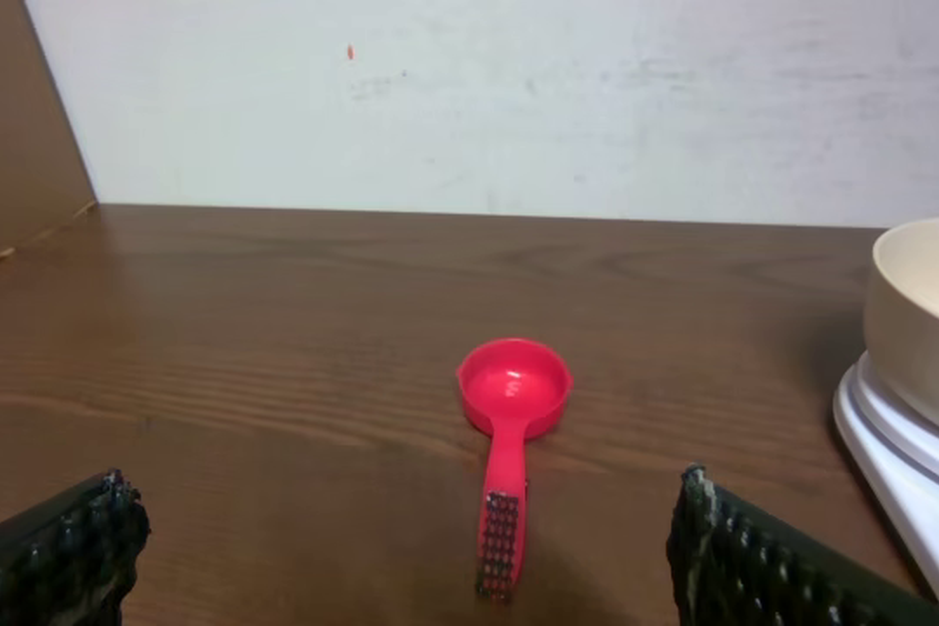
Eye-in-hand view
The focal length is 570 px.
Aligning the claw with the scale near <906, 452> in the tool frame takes 9 inches to the right and 4 inches down.
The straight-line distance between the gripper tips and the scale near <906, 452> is 12 inches.
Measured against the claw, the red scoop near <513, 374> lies right.
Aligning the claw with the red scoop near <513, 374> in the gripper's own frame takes 3 inches to the right and 5 inches down.
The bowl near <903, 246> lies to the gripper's right.
